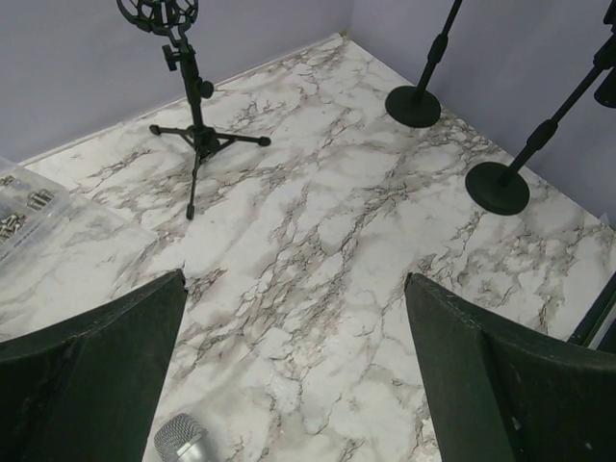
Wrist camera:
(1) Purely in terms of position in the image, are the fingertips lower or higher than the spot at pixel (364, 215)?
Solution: lower
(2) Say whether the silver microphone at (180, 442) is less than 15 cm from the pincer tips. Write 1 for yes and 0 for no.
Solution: 0
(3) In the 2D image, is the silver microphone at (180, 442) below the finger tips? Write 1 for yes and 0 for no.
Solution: 1
